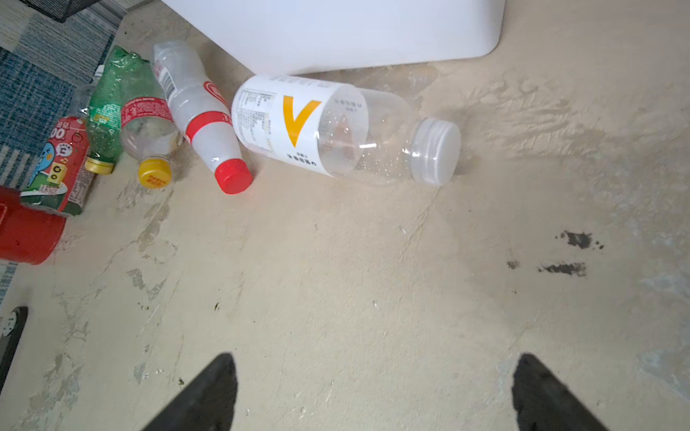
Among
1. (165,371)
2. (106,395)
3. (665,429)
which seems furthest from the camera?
(106,395)

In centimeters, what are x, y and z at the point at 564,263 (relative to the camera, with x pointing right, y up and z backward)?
(12.8, -2.6, -19.2)

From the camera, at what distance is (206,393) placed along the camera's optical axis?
0.086 meters

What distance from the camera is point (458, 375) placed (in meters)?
0.209

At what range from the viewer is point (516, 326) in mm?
199

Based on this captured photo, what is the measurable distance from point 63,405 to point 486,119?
0.503 metres

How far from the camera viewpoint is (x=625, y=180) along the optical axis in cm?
18.6

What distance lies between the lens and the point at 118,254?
0.446 meters

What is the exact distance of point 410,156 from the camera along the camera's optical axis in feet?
0.714

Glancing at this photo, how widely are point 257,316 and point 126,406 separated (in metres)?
0.169

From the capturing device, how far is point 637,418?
6.38 inches

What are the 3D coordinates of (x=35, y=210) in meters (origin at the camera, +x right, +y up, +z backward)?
(-0.420, 0.010, -0.512)

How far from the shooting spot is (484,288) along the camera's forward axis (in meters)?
0.212

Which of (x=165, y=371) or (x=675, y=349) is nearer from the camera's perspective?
(x=675, y=349)

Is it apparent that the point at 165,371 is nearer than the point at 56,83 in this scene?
Yes

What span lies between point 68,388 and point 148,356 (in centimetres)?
12.9

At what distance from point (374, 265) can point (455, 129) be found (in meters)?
0.108
